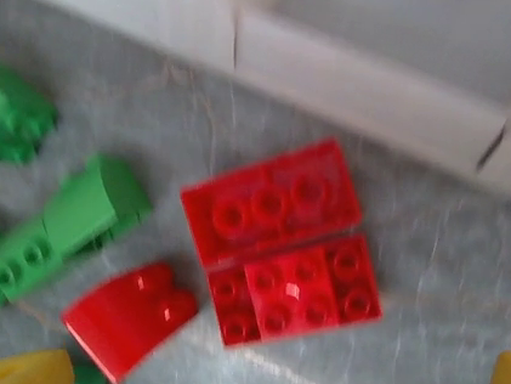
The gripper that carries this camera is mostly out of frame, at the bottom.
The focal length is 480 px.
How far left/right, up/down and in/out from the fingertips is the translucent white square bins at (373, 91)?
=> The move is 3.0 centimetres right, 3.5 centimetres up and 8.7 centimetres forward.
